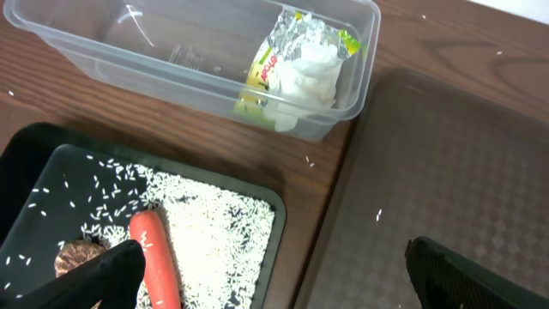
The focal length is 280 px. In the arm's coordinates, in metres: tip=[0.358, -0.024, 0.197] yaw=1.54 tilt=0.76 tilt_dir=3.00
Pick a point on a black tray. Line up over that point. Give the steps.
Black tray: at (43, 161)
Spot straight below the gripper: (254, 245)
Offset right in the picture ≈ -0.224 m
Offset up in the picture ≈ 0.081 m
Picture right, in the arm's axes = (cos(yaw), sin(yaw)) = (cos(1.54), sin(1.54)) = (0.031, 1.000)
Picture up, in the arm's axes = (-sin(yaw), cos(yaw)) = (-1.000, 0.031)
Move = offset right × picture right + offset up × picture up = -0.224 × (0.031, 1.000) + 0.081 × (-1.000, 0.031) = (-0.088, -0.221) m
New position = tip + move = (0.358, -0.024) + (-0.088, -0.221) = (0.270, -0.245) m
Length of the move = √((-0.088)² + (-0.221)²) = 0.238 m
Already lined up (within 0.02 m)? 0.238 ≥ 0.02, so no
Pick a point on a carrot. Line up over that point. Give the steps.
Carrot: at (147, 233)
Spot straight below the gripper: (254, 245)
Offset right in the picture ≈ -0.099 m
Offset up in the picture ≈ 0.011 m
Picture right, in the arm's axes = (cos(yaw), sin(yaw)) = (cos(1.54), sin(1.54)) = (0.031, 1.000)
Picture up, in the arm's axes = (-sin(yaw), cos(yaw)) = (-1.000, 0.031)
Move = offset right × picture right + offset up × picture up = -0.099 × (0.031, 1.000) + 0.011 × (-1.000, 0.031) = (-0.014, -0.099) m
New position = tip + move = (0.358, -0.024) + (-0.014, -0.099) = (0.344, -0.123) m
Length of the move = √((-0.014)² + (-0.099)²) = 0.100 m
Already lined up (within 0.02 m)? 0.100 ≥ 0.02, so no
